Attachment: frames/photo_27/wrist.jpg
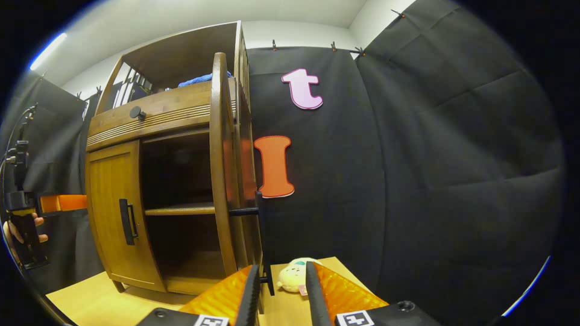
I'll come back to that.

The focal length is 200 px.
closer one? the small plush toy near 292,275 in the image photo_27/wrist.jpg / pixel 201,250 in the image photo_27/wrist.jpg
the small plush toy near 292,275 in the image photo_27/wrist.jpg
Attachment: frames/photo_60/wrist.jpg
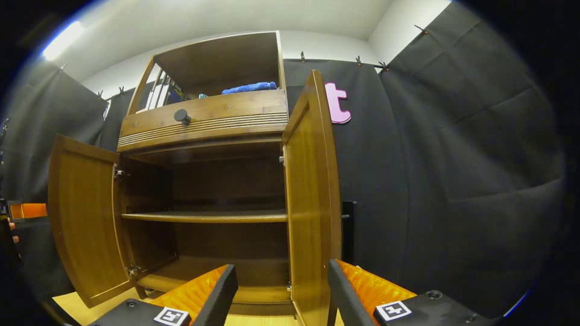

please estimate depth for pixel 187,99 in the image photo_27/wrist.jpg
443 mm
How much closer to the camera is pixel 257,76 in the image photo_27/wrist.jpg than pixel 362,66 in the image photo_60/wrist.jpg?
150 mm
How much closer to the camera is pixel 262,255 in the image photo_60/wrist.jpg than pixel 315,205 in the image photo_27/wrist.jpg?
208 mm
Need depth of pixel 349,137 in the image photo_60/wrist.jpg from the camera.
993 mm
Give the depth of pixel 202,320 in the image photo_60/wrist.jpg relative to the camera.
51 mm
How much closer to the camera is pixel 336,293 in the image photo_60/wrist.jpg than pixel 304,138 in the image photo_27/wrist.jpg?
855 mm
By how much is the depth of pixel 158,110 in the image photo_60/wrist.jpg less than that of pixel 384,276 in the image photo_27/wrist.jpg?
290 mm
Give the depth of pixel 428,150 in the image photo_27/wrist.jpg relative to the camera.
678 mm
